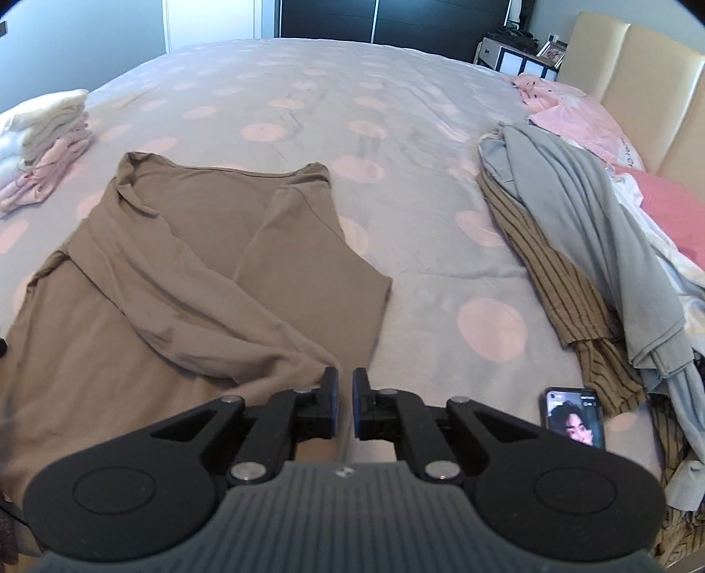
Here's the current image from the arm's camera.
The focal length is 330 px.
In terms of distance to the camera, which is greater: the point at (112, 77) or the point at (520, 149)? Answer in a sentence.
Answer:
Given the point at (112, 77) and the point at (520, 149), the farther one from the lens is the point at (112, 77).
Tell which is farther away: the point at (428, 32) or the point at (141, 217). Answer in a sentence.
Answer:
Given the point at (428, 32) and the point at (141, 217), the farther one from the lens is the point at (428, 32).
Compute the depth of the point at (445, 258) in camera coordinates. Answer in a sentence.
Answer:
The camera sees the point at (445, 258) at a depth of 33.0 centimetres.
